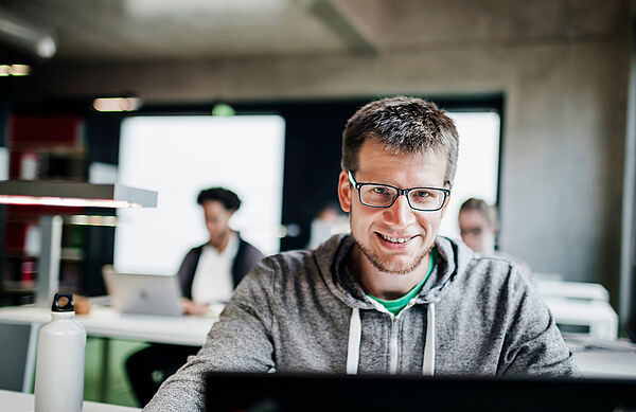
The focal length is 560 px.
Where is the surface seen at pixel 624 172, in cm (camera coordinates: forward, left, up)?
(516, -281, 31)

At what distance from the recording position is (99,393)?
3348mm

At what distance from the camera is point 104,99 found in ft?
22.6

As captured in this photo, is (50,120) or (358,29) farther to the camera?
(50,120)

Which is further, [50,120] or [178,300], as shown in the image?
[50,120]

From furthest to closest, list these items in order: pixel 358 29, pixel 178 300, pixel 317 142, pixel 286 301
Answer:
pixel 317 142 > pixel 358 29 > pixel 178 300 > pixel 286 301

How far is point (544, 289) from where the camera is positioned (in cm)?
393

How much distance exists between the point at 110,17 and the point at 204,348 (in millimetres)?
4764

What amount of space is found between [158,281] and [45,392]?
1.59 meters

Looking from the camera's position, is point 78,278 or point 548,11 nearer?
point 548,11

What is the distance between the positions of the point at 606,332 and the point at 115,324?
2.59 m

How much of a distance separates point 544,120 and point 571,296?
7.10 ft

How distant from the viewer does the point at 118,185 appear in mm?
1404

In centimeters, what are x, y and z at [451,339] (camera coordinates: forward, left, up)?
(137, -32, -32)

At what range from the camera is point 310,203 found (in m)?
6.23

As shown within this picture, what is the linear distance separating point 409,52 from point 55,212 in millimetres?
4355

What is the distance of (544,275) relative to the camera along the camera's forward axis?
5.09m

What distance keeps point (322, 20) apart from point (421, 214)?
403 centimetres

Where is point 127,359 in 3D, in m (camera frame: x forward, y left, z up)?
(2.90, 0.98, -0.79)

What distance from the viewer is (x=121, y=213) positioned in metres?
6.67

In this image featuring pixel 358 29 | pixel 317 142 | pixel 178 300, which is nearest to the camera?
pixel 178 300

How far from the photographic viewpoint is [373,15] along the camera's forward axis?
221 inches

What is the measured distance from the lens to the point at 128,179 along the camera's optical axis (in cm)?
704
